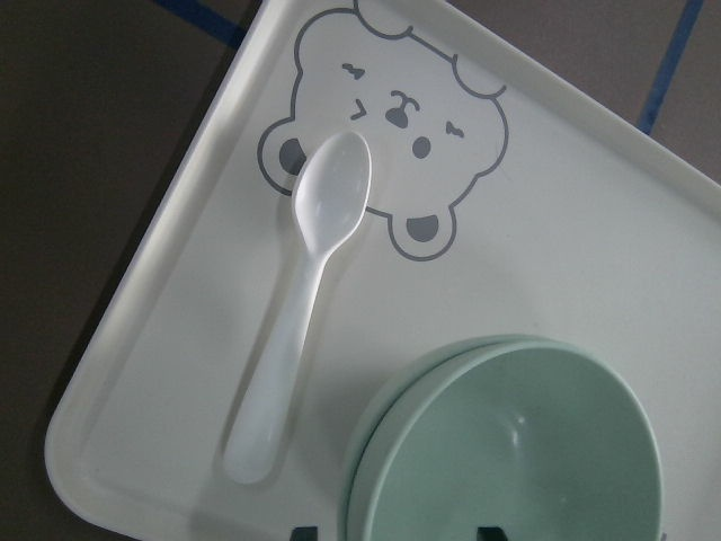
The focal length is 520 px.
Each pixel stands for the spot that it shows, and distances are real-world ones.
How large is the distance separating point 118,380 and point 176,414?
2.8cm

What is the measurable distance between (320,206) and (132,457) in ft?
0.443

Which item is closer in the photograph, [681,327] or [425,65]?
[425,65]

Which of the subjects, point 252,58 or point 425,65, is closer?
point 252,58

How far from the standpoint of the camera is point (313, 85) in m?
0.238

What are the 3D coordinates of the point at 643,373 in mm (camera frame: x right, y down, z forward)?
(156, 55, 287)

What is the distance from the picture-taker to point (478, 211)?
0.260 m

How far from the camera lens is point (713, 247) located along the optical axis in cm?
29.6

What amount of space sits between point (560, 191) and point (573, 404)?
0.361 ft

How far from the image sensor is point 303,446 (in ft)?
0.793

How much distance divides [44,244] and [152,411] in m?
0.083

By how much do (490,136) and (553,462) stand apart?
155 millimetres

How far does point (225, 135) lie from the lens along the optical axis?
0.749ft

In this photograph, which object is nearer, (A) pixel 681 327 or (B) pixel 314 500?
(B) pixel 314 500

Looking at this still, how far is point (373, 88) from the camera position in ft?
0.804

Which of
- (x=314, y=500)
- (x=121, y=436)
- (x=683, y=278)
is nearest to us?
(x=121, y=436)

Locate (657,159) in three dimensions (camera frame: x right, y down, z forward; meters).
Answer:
(0.160, -0.061, 0.280)

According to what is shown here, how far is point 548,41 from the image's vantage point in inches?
10.53

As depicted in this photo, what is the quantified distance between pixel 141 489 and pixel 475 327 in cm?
17.0

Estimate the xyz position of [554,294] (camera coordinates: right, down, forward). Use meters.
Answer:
(0.101, 0.011, 0.272)

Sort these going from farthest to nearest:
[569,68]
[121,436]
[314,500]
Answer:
[569,68] → [314,500] → [121,436]

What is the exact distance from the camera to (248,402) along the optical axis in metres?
0.231

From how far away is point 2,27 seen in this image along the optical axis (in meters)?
0.209
